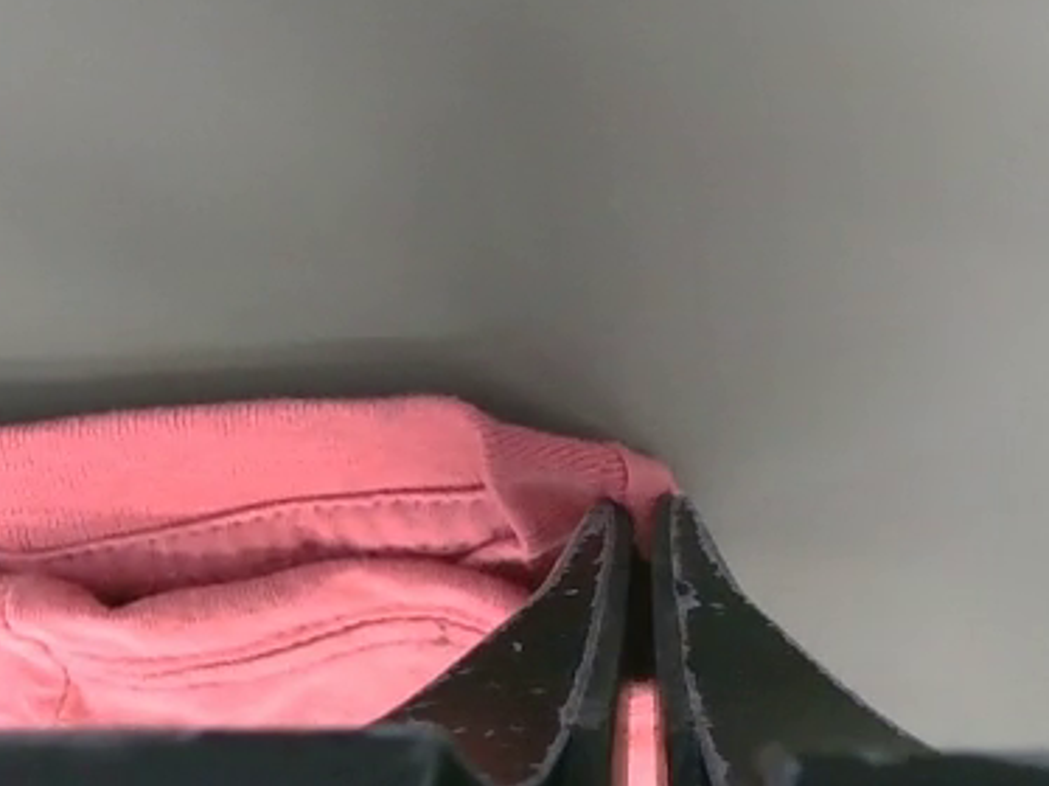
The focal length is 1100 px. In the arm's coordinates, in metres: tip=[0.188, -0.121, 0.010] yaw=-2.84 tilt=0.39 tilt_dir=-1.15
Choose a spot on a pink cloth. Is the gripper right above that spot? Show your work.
Pink cloth: at (270, 562)
Going straight down, the gripper lands at: (647, 501)
Gap right in the image ≈ -0.051 m
Gap up in the image ≈ -0.005 m
Image right, in the arm's axes = (cos(yaw), sin(yaw)) = (cos(-2.84), sin(-2.84)) = (-0.955, -0.297)
Image up, in the arm's axes = (-sin(yaw), cos(yaw)) = (0.297, -0.955)
Move = gap right · image right + gap up · image up = -0.051 · (-0.955, -0.297) + (-0.005) · (0.297, -0.955) = (0.047, 0.020) m
Target = tip + move = (0.188, -0.121) + (0.047, 0.020) = (0.235, -0.101) m
Length of the move = √(0.047² + 0.020²) = 0.051 m
Lined up (within 0.02 m)? 0.051 ≥ 0.02, so no
